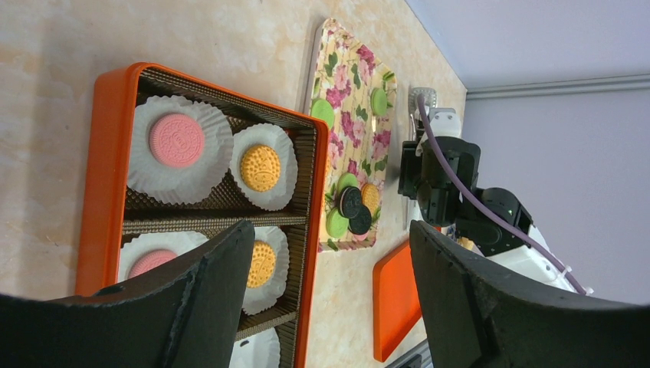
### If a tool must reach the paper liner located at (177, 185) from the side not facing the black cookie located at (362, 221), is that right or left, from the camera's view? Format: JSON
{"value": "left"}

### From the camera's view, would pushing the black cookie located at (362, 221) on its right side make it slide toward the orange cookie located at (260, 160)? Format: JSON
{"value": "yes"}

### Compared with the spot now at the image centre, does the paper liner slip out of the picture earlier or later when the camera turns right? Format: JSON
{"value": "earlier"}

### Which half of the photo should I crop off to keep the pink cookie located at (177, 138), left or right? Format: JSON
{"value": "right"}

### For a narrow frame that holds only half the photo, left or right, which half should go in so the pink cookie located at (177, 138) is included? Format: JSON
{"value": "left"}

